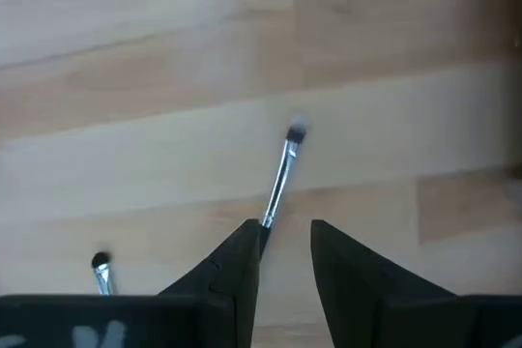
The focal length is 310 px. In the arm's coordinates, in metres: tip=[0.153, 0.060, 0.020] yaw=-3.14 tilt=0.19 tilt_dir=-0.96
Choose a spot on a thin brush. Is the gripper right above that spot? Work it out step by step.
Thin brush: pixel (281, 179)
Where the gripper would land: (286, 195)
Offset right in the picture: about -0.003 m
Offset up in the picture: about 0.008 m
Picture right, in the arm's axes = (cos(yaw), sin(yaw)) = (cos(-3.14), sin(-3.14)) = (-1.000, -0.002)
Picture up, in the arm's axes = (-sin(yaw), cos(yaw)) = (0.002, -1.000)
Move = offset right * picture right + offset up * picture up = -0.003 * (-1.000, -0.002) + 0.008 * (0.002, -1.000) = (0.003, -0.008) m
Goal = tip + move = (0.153, 0.060) + (0.003, -0.008) = (0.156, 0.052) m
Distance to move = sqrt(0.003^2 + (-0.008)^2) = 0.009 m
Lined up (within 0.02 m)? 0.009 < 0.02, so yes
